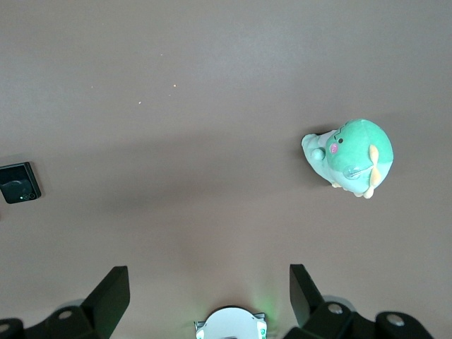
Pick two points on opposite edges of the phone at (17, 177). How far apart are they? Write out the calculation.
Real size ≈ 8.5 cm
Edges: (14, 163), (22, 201)
Size in the image = √((22 − 14)² + (201 − 163)²) = 39 px
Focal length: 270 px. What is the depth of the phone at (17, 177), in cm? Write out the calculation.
Depth = focal length × real size / size in the image = 270 × 8.5 / 39 = 58.8 cm
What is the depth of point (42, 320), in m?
0.700
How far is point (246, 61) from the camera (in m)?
0.547
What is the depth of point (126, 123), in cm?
57.2
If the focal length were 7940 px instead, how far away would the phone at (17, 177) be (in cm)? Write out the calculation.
Depth = focal length × real size / size in the image = 7940 × 8.5 / 39 = 1730.5 cm
